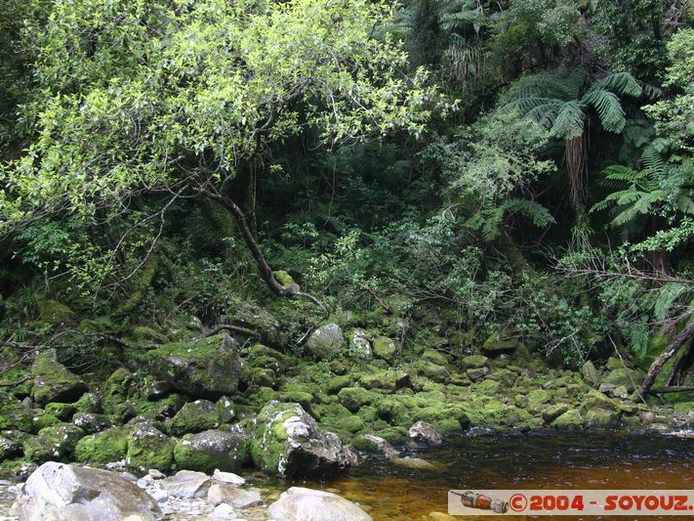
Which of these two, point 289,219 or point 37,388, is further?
point 289,219

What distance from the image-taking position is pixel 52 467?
444 cm

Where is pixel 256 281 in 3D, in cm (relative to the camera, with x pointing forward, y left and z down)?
(1022, 159, 36)

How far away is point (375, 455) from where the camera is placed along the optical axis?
253 inches

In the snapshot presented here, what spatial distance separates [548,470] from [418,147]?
9.09m

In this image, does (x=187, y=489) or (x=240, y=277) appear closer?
(x=187, y=489)

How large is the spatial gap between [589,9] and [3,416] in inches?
482

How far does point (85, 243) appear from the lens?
311 inches

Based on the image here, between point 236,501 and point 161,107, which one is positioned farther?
point 161,107

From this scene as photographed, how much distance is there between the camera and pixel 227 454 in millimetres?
5664

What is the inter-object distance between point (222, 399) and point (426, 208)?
7.64m

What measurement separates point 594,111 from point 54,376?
34.2ft

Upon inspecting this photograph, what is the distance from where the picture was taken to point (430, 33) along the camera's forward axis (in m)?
12.6

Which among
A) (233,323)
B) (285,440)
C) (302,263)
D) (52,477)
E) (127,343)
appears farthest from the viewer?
(302,263)

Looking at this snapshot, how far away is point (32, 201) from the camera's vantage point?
5.62 m

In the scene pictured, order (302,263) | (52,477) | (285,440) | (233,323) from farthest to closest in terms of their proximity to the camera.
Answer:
(302,263) > (233,323) > (285,440) > (52,477)

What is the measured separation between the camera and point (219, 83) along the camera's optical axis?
5.78m

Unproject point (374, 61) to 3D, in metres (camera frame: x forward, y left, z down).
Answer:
(6.61, -0.31, -2.26)

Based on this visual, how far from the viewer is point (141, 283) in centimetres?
862

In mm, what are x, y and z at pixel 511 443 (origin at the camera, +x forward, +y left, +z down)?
(7121, -2023, 2238)

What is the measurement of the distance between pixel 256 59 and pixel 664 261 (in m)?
8.04

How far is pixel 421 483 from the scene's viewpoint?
18.1 ft

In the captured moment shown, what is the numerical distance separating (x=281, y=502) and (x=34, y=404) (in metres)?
3.23
